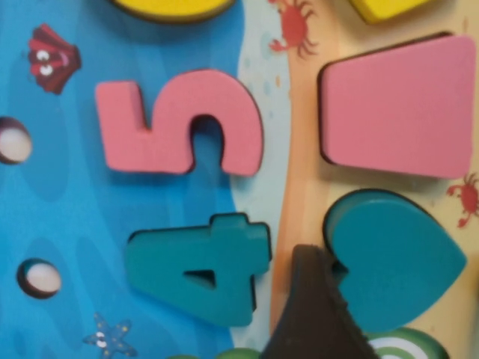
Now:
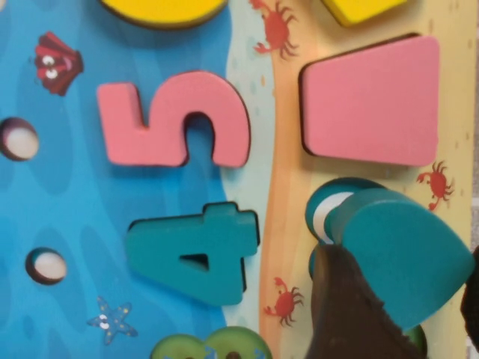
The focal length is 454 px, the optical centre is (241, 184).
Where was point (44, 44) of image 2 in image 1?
[38, 38]
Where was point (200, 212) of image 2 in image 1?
[207, 223]
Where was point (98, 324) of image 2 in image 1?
[95, 343]
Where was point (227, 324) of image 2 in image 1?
[235, 345]
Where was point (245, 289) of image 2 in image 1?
[254, 309]
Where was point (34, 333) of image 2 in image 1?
[26, 350]
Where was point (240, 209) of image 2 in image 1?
[251, 220]
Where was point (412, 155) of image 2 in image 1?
[443, 166]
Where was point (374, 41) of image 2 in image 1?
[402, 39]
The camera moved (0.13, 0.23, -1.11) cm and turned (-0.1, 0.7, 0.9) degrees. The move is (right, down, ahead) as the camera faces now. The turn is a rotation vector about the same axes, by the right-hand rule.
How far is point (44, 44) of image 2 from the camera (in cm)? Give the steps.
Match in image 1: (38, 38)
Lens distortion: small
Corrected for the turn = (38, 38) rotated by (0.1, -0.7, -0.9) degrees = (29, 40)
Parallax in x = 29 − 44 = -15 px
Pixels from centre = 29 − 241 = -212 px
Depth = (focal length × move right − pixels from centre × move ahead) ÷ parallax = (454 × 0.13 − (-212) × (-1.11)) ÷ (-15) = (59.02 − 235.32) ÷ (-15) = -176.3 ÷ (-15) = 11.8 cm
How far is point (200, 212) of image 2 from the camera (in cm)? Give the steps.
Match in image 1: (207, 223)
Lens distortion: small
Corrected for the turn = (207, 223) rotated by (0.1, -0.7, -0.9) degrees = (202, 223)
Parallax in y = 223 − 212 = 11 px
Pixels from centre = 223 − 184 = 39 px
Depth = (focal length × move down − pixels from centre × move ahead) ÷ parallax = (454 × 0.23 − 39 × (-1.11)) ÷ 11 = (104.42 − (-43.29)) ÷ 11 = 147.71 ÷ 11 = 13.4 cm
